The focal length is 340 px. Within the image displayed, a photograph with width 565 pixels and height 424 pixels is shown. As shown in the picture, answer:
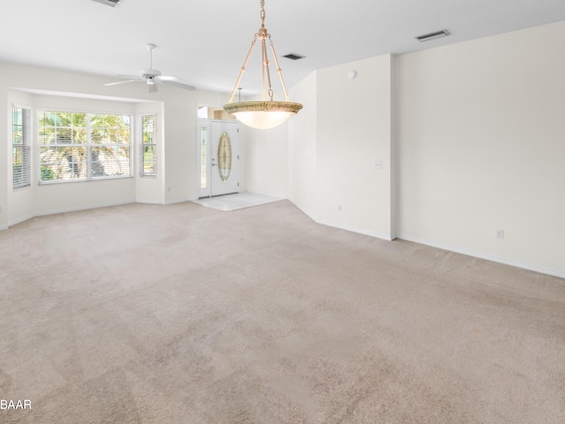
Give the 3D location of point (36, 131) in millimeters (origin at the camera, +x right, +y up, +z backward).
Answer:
(-4686, 1530, -6293)

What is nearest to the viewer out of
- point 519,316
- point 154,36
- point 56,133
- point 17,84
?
point 519,316

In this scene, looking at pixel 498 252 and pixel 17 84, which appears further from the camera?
pixel 17 84

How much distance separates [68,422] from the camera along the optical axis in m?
1.66

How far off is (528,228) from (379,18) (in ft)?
9.41

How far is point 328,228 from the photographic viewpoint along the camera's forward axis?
5.77 meters

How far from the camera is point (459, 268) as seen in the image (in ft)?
13.2

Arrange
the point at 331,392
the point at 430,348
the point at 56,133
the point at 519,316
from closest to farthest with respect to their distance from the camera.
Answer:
the point at 331,392 → the point at 430,348 → the point at 519,316 → the point at 56,133

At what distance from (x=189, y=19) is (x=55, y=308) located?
3047 mm

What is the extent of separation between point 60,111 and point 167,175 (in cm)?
238

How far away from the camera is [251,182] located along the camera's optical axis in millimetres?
9364

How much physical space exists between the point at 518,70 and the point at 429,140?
1.21m

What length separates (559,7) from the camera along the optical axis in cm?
329

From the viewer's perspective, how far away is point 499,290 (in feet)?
11.3

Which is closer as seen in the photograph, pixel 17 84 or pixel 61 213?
pixel 17 84

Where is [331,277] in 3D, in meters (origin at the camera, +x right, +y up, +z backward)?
(0.52, -0.70, -3.68)

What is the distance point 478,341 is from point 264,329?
155 centimetres

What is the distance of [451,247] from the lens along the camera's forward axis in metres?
4.68

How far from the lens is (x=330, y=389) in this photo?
77.3 inches

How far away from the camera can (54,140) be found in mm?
6596

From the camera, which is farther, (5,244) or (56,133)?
(56,133)

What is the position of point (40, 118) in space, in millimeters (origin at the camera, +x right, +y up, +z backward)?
(-4652, 1791, -6353)

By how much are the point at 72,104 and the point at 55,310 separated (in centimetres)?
533
